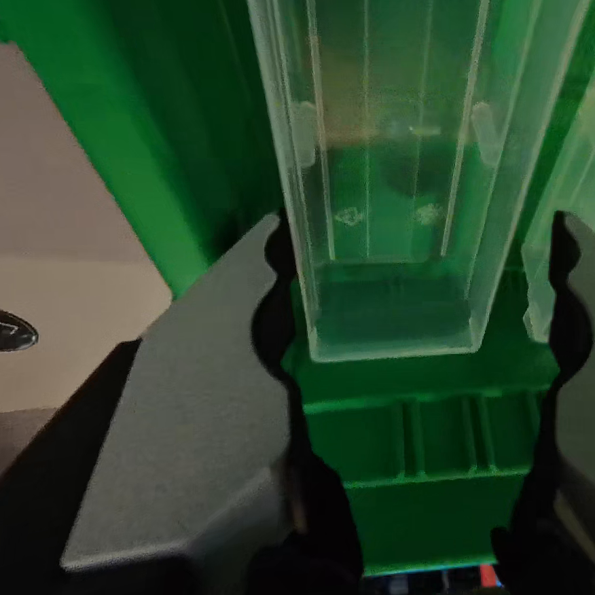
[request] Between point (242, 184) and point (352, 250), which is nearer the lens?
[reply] Point (242, 184).
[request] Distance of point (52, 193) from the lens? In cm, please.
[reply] 19.0 cm.
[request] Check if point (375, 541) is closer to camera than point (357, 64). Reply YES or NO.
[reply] NO.
